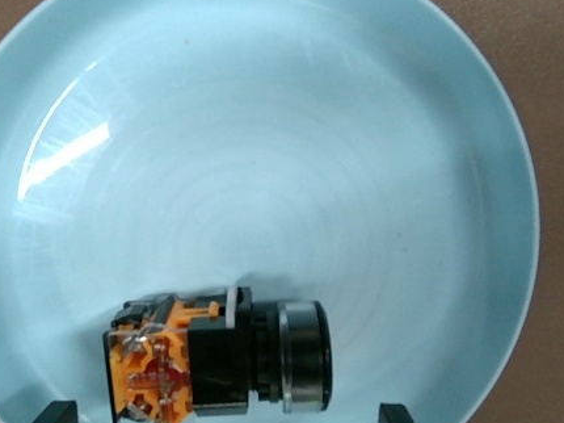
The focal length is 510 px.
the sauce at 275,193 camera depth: no sauce in view
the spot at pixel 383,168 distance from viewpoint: 171 millimeters
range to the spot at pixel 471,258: 176 millimeters
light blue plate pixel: 230,114
